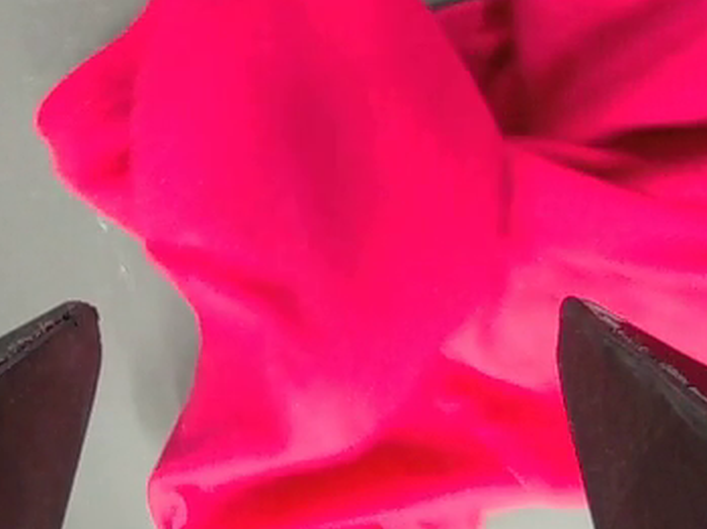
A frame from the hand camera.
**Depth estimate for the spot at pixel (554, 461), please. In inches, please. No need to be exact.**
9 inches

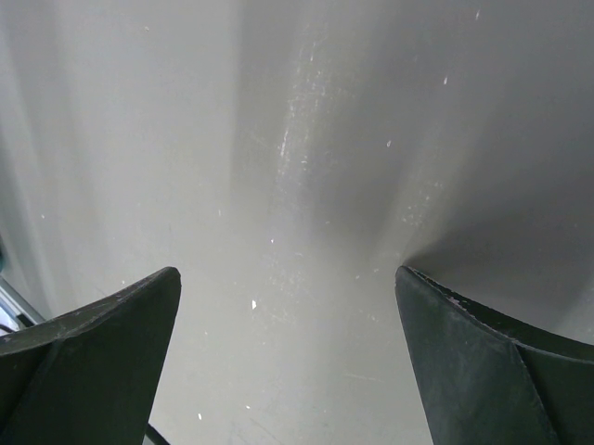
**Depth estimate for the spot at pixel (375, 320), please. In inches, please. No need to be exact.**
7 inches

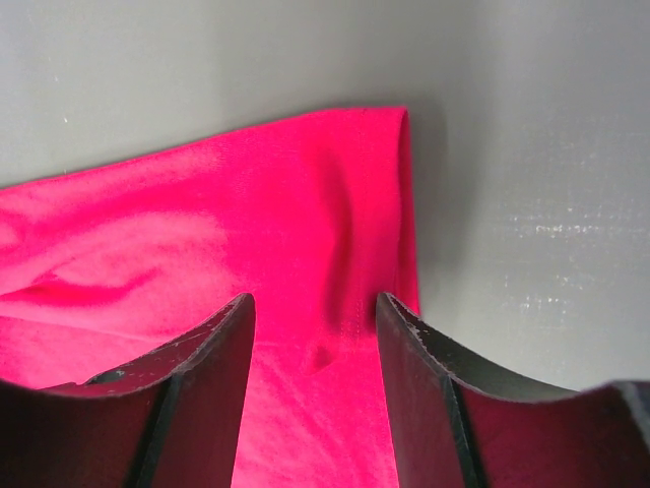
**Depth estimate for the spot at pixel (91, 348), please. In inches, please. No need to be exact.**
10 inches

